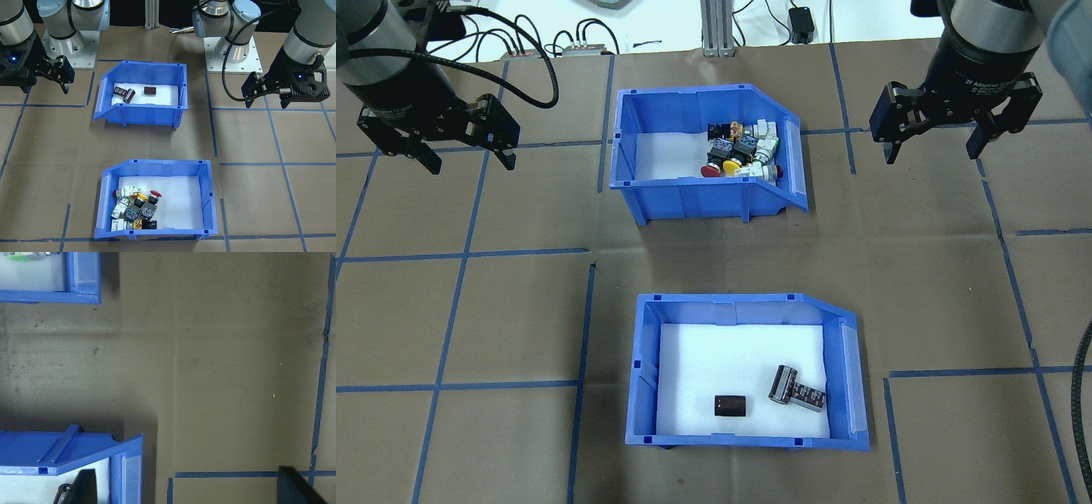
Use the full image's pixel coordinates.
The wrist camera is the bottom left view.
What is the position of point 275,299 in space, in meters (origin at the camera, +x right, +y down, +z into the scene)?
(0.163, -0.119, 0.445)

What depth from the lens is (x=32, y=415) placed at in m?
0.47

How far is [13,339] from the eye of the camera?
444 mm

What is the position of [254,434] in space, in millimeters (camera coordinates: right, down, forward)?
(142, 93, 491)

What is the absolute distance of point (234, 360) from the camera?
46.3 cm

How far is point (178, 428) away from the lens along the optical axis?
0.48 metres

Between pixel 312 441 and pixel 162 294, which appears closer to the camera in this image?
pixel 162 294

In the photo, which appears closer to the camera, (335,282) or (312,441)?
(335,282)

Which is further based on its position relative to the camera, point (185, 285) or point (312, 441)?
point (312, 441)

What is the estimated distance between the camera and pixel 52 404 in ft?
1.53

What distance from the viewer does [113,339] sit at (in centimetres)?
44.9

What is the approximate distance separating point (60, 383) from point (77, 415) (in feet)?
0.19

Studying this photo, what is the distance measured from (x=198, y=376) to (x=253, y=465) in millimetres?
180

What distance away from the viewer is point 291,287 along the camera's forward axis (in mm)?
442

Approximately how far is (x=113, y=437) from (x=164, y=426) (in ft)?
0.28

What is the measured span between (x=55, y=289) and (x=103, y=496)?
1.075ft

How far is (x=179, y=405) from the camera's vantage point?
18.73 inches
